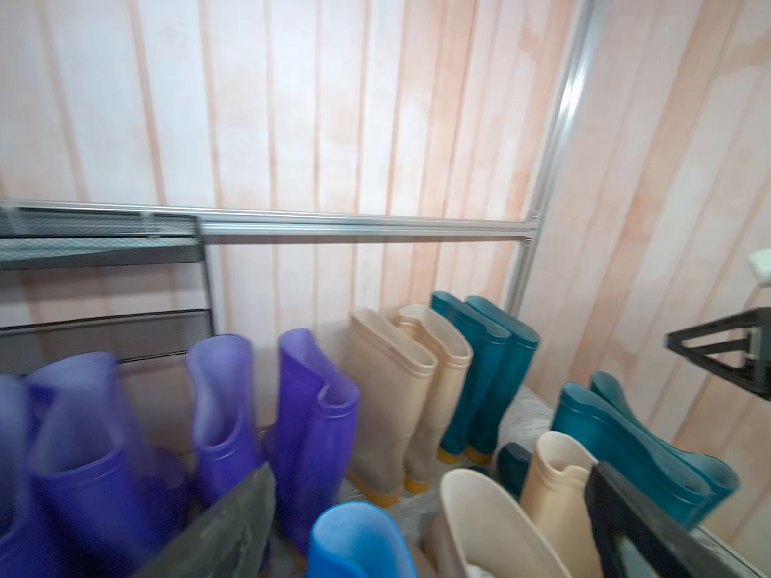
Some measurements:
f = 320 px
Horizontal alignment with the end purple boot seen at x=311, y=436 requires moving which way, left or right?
left
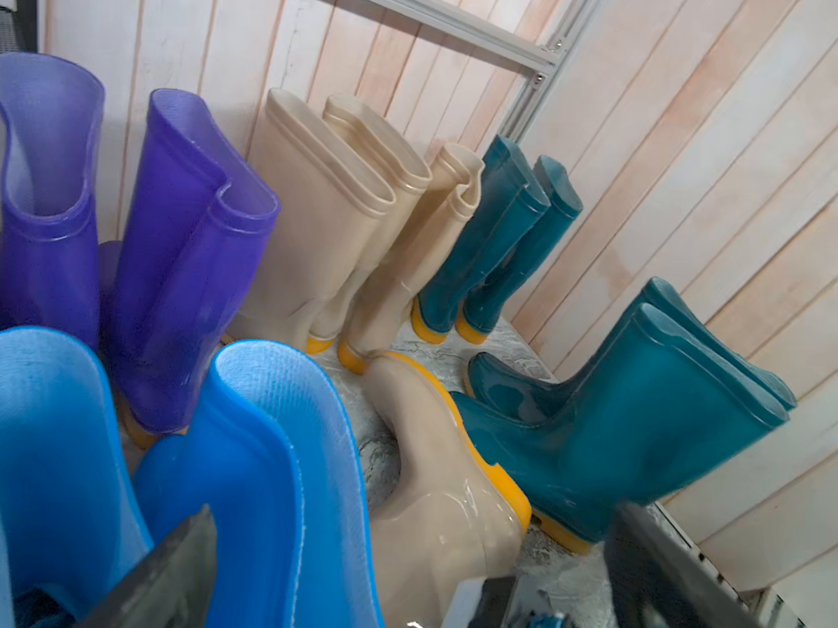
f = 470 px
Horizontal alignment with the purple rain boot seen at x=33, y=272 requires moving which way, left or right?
left
